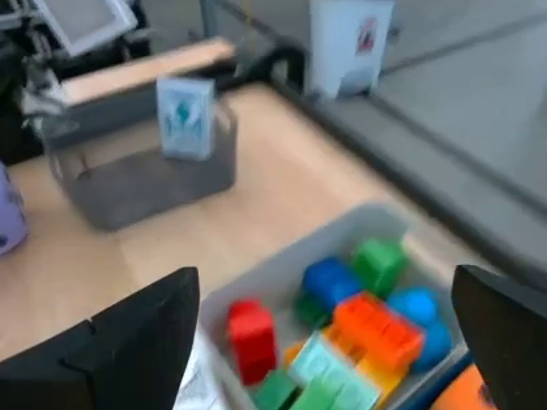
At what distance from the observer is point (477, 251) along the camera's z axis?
0.413m

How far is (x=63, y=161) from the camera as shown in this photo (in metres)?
0.538

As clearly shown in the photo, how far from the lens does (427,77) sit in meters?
2.344

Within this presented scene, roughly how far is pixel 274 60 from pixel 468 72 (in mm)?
2100

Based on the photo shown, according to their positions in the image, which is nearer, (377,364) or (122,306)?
(122,306)

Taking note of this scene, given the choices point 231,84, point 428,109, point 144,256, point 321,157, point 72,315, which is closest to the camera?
point 72,315

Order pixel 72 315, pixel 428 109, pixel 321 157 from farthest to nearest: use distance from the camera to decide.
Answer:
pixel 428 109 → pixel 321 157 → pixel 72 315

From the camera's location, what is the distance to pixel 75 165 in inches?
21.08

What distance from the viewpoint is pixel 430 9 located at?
3036 mm

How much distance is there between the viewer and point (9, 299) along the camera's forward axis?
404 millimetres

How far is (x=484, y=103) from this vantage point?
2.141 meters

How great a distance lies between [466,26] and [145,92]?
287.0 centimetres

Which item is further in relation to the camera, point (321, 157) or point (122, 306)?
point (321, 157)

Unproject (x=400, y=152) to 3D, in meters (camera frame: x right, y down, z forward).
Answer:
(0.566, -0.235, 1.872)

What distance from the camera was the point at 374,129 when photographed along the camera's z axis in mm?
2002

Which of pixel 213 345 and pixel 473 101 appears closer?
pixel 213 345

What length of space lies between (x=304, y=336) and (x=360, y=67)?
6.570 feet

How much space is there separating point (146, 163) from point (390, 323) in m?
0.297

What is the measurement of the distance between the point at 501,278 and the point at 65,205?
0.496 meters

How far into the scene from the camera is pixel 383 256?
346mm

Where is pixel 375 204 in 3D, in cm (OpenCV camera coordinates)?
(9.0, 0.0, 36.9)

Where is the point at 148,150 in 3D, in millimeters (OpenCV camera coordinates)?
(-164, -71, 558)

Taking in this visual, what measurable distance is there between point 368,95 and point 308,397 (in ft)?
6.980
